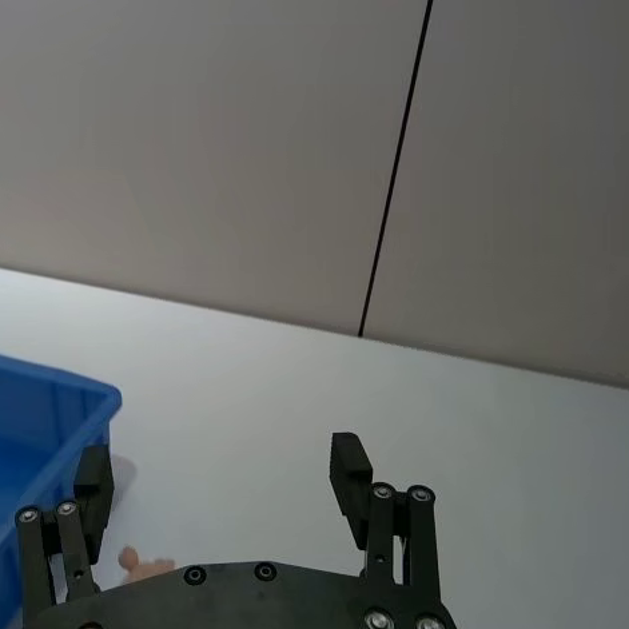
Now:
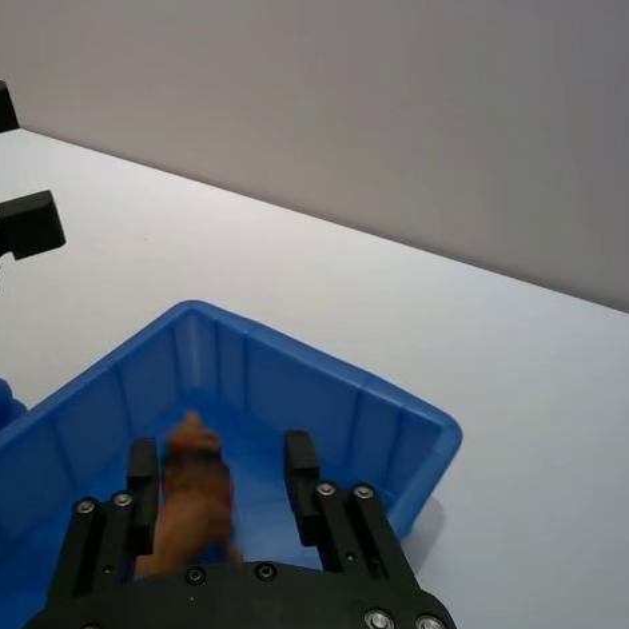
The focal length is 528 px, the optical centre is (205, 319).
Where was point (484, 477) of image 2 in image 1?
[167, 440]
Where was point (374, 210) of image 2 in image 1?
[95, 266]
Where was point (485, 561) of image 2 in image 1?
[163, 493]
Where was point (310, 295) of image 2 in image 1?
[41, 337]
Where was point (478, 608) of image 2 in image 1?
[155, 523]
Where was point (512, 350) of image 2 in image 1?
[194, 354]
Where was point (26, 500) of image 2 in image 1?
out of view
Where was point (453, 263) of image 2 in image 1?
[157, 300]
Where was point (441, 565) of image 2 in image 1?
[131, 503]
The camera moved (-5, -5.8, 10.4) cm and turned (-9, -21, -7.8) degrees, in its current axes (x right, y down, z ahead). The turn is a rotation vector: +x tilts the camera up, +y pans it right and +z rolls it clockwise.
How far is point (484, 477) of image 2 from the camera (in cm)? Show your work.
In image 1: (167, 440)
Lens distortion: small
With the camera's turn undone = (167, 440) rotated by (9, 21, 7.8) degrees = (353, 364)
Parallax in x = 353 − 484 = -131 px
Pixels from centre = 353 − 205 = 148 px
Depth = (focal length × move right − pixels from centre × move ahead) / parallax = (528 × (-5) − 148 × 10.4) / (-131) = (-2640 − 1539.2) / (-131) = -4179.2 / (-131) = 31.9 cm
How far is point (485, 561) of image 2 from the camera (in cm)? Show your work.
In image 1: (163, 493)
Lens distortion: small
With the camera's turn undone = (163, 493) rotated by (9, 21, 7.8) degrees = (341, 414)
Parallax in y = 414 − 561 = -147 px
Pixels from centre = 414 − 319 = 95 px
Depth = (focal length × move down − pixels from centre × move ahead) / parallax = (528 × (-5.8) − 95 × 10.4) / (-147) = (-3062.4 − 988) / (-147) = -4050.4 / (-147) = 27.6 cm
